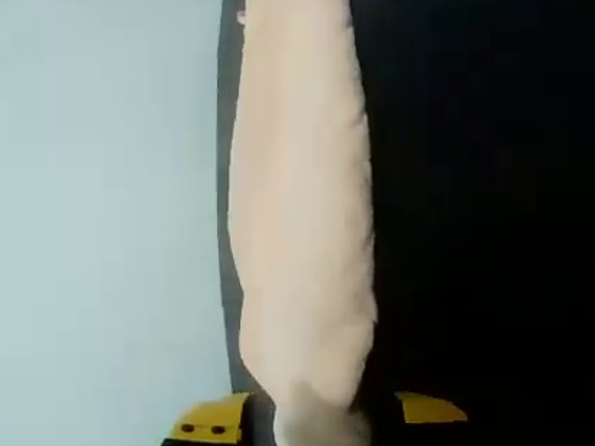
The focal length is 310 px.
the point at column 445, row 222 z-depth (inches) = 4
the point at column 201, row 167 distance from viewpoint (inches) = 18
the point at column 123, row 277 observed depth (inches) = 15
proximity winner the point at column 393, row 177 vs the point at column 133, row 125 = point at column 393, row 177
